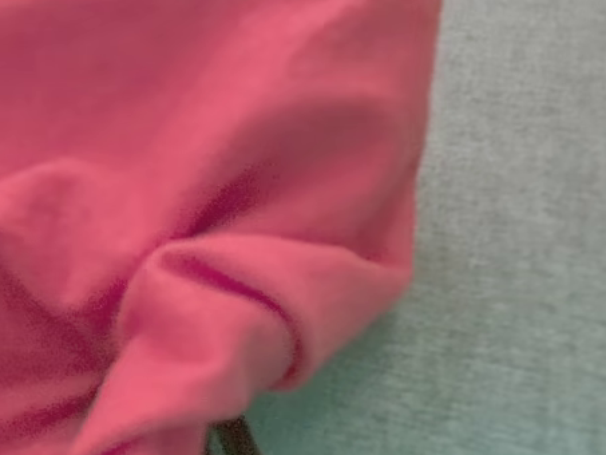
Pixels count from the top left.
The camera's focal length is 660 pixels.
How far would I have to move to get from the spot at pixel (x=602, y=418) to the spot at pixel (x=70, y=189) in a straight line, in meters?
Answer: I get 0.083 meters.
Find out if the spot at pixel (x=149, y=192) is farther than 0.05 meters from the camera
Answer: yes
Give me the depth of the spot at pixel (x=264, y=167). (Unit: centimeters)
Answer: That's 8.8 centimeters.
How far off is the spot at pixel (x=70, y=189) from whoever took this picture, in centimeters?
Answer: 8.8 centimeters or so.
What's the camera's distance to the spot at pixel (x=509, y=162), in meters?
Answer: It's 0.145 meters away.
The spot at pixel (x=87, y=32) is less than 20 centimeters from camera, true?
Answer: yes
